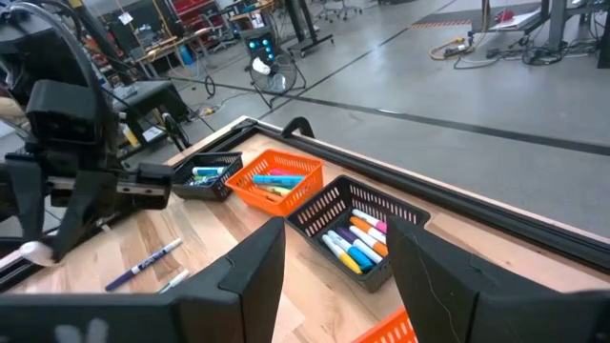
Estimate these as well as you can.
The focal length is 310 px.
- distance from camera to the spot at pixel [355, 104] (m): 2.827
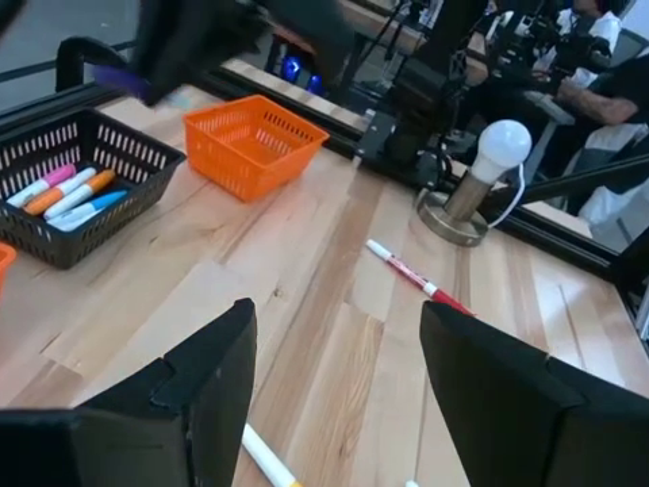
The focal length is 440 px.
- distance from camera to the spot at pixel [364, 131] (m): 0.698
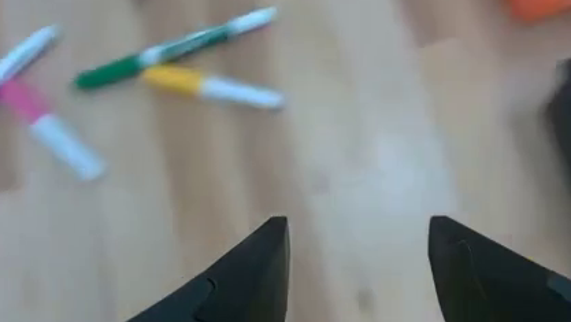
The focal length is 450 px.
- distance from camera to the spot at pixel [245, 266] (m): 0.079
